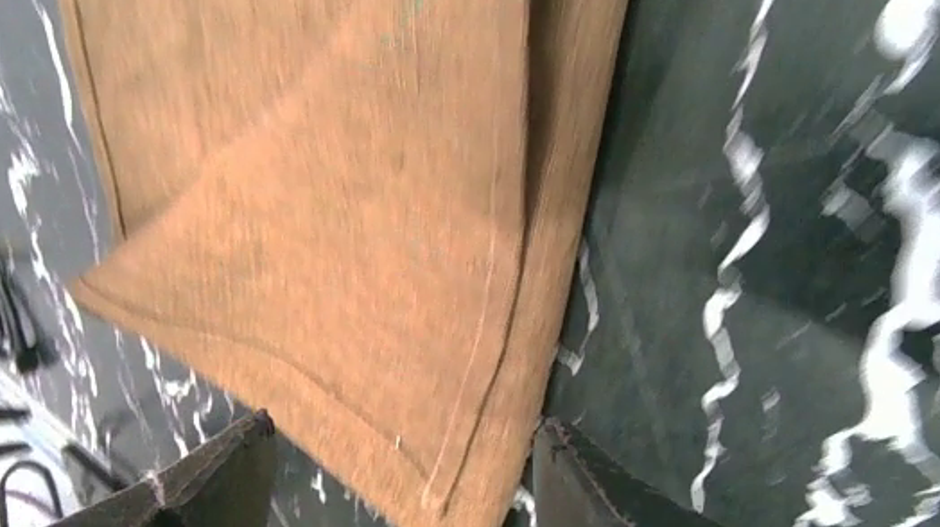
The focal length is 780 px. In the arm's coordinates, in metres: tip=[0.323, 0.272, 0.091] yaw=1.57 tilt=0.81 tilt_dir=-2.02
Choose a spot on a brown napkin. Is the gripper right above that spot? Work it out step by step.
Brown napkin: at (345, 122)
Spot straight below the gripper: (613, 293)
Offset right in the image ≈ -0.087 m
Offset up in the image ≈ 0.029 m
Image right, in the arm's axes = (cos(yaw), sin(yaw)) = (cos(1.57), sin(1.57)) = (0.001, 1.000)
Image up, in the arm's axes = (-sin(yaw), cos(yaw)) = (-1.000, 0.001)
Move = offset right · image right + offset up · image up = -0.087 · (0.001, 1.000) + 0.029 · (-1.000, 0.001) = (-0.029, -0.087) m
Target = tip + move = (0.323, 0.272) + (-0.029, -0.087) = (0.294, 0.185) m
Distance to move = √((-0.029)² + (-0.087)²) = 0.092 m
Lined up (within 0.02 m)? 0.092 ≥ 0.02, so no
